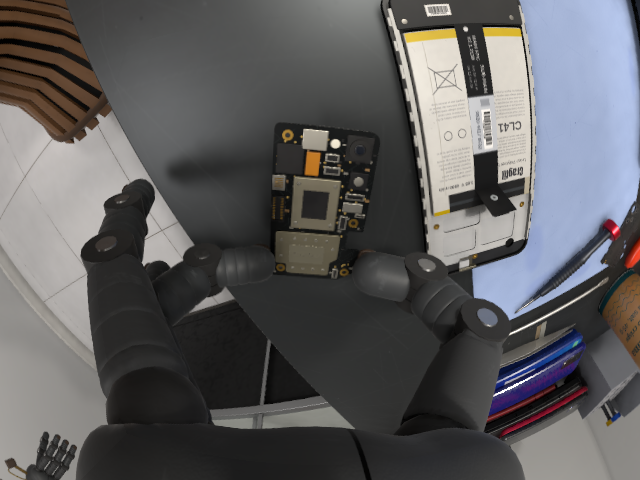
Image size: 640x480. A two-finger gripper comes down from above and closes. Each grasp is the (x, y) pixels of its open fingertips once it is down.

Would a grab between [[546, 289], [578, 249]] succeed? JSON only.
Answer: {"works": false, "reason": "slips"}

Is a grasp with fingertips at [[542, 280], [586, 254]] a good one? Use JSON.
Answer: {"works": false, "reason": "slips"}

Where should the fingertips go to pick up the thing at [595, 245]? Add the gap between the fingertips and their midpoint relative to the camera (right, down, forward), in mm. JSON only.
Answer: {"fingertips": [[576, 233], [593, 261]], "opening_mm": 56, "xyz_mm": [215, 7, 160]}

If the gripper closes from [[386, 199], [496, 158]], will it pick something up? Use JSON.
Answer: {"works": false, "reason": "misses"}

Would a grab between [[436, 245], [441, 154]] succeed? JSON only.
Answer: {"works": false, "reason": "misses"}

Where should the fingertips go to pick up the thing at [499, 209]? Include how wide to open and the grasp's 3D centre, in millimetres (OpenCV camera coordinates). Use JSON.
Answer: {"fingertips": [[488, 172], [492, 218]], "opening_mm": 28, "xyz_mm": [89, -23, 130]}

